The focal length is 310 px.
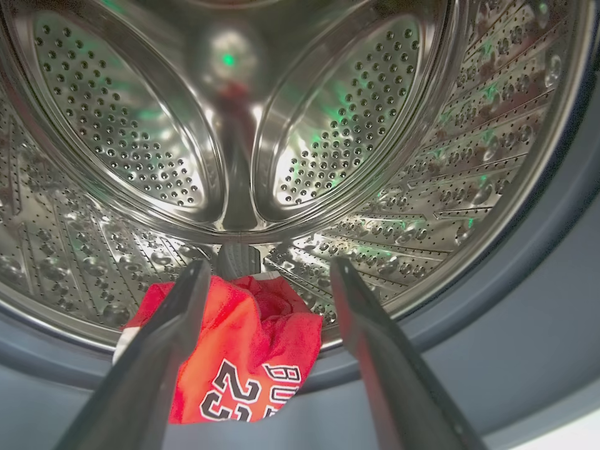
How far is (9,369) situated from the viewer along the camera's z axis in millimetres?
147

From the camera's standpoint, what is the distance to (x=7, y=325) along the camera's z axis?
16.2cm

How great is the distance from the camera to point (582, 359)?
0.100 metres

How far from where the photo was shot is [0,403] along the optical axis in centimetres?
13.3

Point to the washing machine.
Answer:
(55, 206)

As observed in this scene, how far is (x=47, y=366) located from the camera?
6.23 inches

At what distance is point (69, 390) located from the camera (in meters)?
0.155

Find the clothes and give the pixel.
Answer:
(249, 357)
